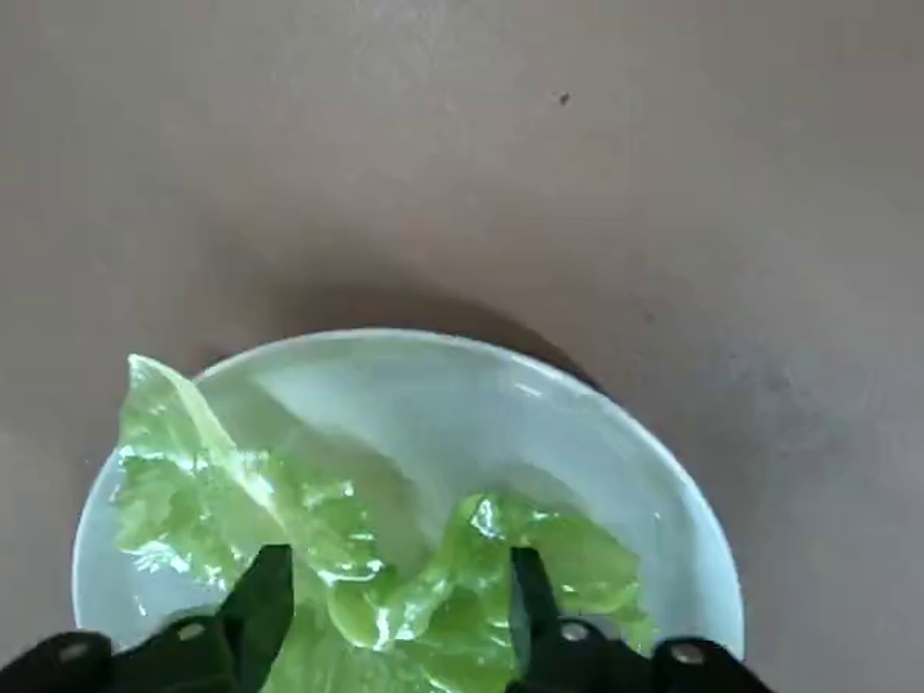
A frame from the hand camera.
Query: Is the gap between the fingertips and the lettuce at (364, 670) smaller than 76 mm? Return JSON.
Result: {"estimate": true}
